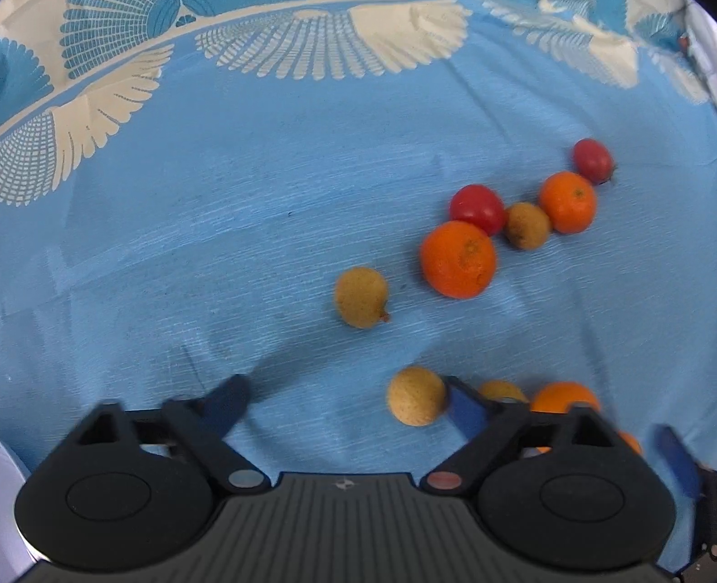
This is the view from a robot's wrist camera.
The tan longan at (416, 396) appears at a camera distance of 13.5 centimeters.
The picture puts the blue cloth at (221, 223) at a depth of 17.5 centimeters.
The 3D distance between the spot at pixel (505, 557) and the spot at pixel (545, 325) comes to 14.6 centimeters.
